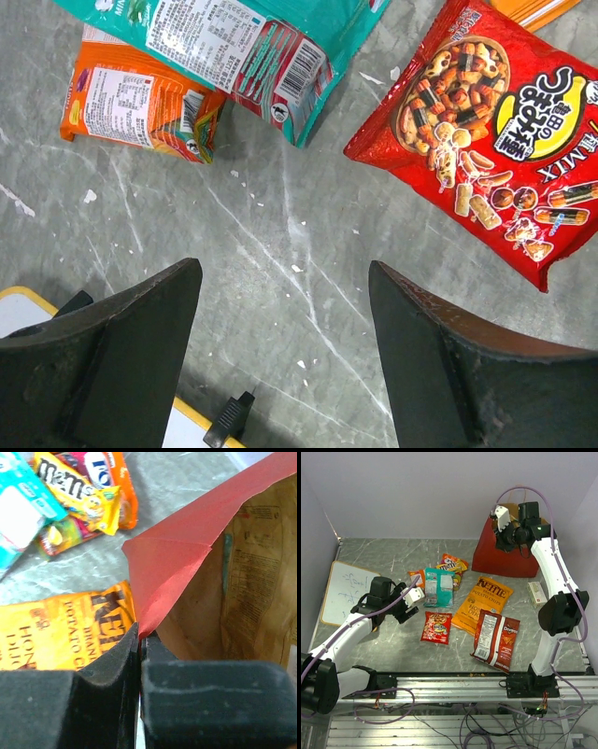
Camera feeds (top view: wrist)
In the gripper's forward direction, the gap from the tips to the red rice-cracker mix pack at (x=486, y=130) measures 81 mm.
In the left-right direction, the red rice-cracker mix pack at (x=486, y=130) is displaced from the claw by 97 mm to the right.
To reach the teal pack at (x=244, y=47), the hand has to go left.
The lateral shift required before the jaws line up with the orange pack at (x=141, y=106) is 106 mm to the left.
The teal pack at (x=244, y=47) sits 216 mm from the camera.
